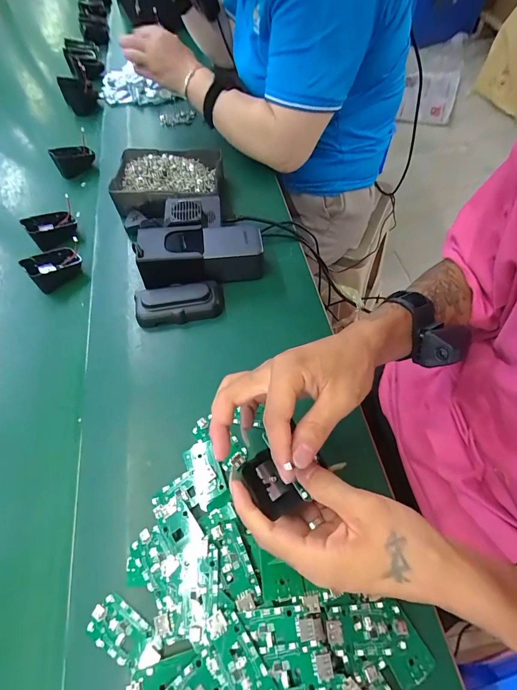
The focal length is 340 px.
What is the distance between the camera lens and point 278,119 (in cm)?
52.8

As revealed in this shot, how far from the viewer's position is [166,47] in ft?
1.74

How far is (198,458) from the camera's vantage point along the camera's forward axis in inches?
13.22

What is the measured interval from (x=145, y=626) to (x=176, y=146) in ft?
2.56

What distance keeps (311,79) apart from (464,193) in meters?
1.44

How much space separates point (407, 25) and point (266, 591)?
75.5 centimetres

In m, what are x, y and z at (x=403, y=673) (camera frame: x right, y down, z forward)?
(0.108, 0.244, 0.252)

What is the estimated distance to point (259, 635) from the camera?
251 mm

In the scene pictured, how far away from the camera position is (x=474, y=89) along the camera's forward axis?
193.7cm

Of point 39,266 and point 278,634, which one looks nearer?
point 278,634

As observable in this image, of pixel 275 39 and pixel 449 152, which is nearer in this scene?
pixel 275 39

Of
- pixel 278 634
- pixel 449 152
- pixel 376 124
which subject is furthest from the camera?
pixel 449 152

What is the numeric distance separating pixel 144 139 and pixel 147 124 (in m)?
0.03

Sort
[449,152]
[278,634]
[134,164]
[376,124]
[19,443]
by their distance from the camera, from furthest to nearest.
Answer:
[449,152] → [376,124] → [134,164] → [19,443] → [278,634]

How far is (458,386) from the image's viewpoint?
39.9cm

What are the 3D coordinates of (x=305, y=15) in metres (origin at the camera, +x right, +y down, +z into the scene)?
(0.063, -0.447, 0.458)

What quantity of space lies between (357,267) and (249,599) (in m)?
0.71

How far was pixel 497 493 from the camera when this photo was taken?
0.36 metres

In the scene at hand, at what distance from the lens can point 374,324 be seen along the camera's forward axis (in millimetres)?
295

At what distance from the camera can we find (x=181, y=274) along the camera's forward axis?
43.4 cm

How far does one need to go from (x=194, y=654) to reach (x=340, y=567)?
150 millimetres

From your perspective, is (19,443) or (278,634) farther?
(19,443)

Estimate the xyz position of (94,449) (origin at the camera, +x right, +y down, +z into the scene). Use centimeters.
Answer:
(-19.6, 12.5, 40.3)
